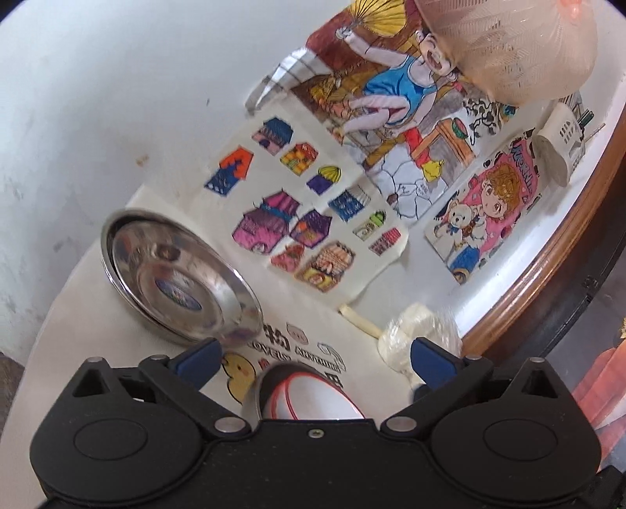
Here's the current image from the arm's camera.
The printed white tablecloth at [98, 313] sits 0.168 m from the camera.
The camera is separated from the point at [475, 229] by 0.608 m.
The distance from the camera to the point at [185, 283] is 0.274 m.
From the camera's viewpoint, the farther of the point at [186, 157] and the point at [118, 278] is the point at [186, 157].
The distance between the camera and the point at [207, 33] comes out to 0.275 m.
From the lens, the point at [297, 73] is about 0.341 m away.
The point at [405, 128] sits 0.433 m from the camera.
